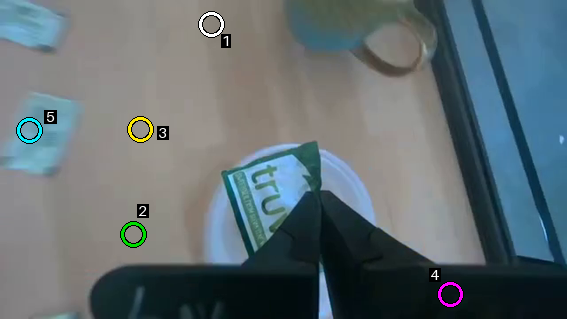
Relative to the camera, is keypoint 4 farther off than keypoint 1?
no
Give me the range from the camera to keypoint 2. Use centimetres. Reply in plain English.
The estimated depth of keypoint 2 from the camera is 22.7 cm.
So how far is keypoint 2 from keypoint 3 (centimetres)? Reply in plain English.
Going straight from keypoint 2 to keypoint 3 covers 8.5 cm.
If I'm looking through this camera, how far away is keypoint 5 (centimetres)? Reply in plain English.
From where the picture was taken, keypoint 5 is about 21.7 cm away.
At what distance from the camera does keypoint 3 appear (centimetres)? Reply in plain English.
The z-distance from the camera to keypoint 3 is 23.8 cm.
